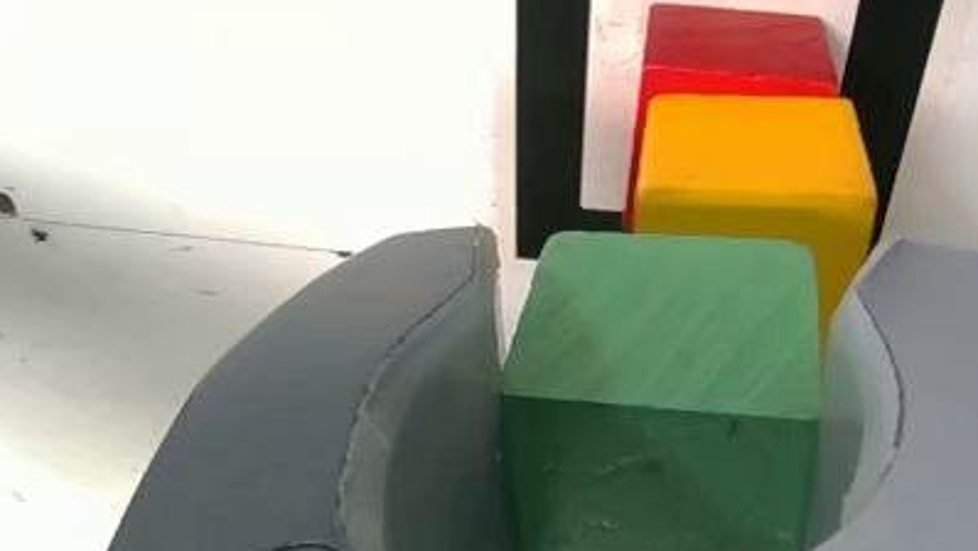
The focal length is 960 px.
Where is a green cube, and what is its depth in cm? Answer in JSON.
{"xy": [696, 485], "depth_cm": 11.5}
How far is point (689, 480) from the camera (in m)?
0.115
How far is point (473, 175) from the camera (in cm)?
26.4
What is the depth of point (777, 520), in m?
0.114
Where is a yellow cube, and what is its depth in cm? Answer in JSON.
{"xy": [735, 166], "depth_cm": 17.0}
